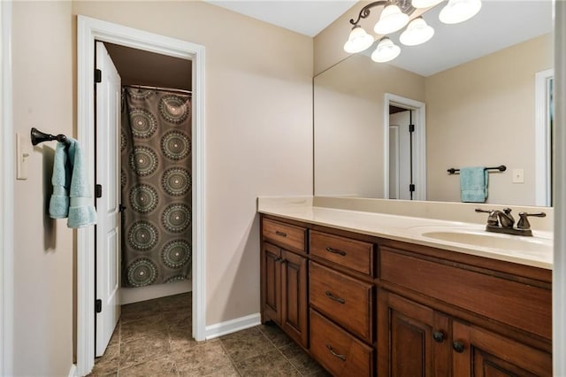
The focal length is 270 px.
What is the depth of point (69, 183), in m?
1.111
